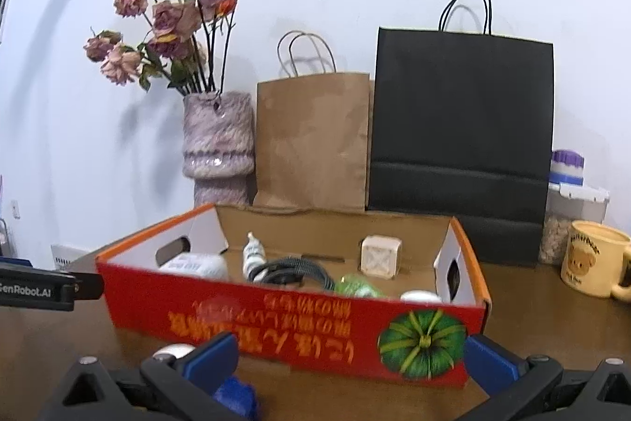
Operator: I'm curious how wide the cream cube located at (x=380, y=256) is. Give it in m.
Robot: 0.044 metres
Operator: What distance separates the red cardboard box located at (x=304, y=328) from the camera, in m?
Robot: 0.227 metres
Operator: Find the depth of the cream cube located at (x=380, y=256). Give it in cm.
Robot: 39.7 centimetres
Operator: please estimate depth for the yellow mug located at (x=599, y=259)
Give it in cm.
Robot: 35.0 centimetres
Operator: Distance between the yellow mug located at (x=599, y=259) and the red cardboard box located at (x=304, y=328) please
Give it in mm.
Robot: 358 millimetres
